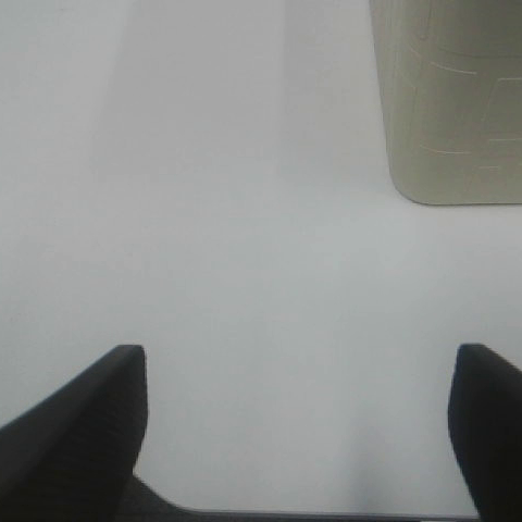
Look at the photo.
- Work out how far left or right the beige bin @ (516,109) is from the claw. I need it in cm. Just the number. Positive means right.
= +13.1
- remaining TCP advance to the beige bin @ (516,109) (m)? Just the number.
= 0.222
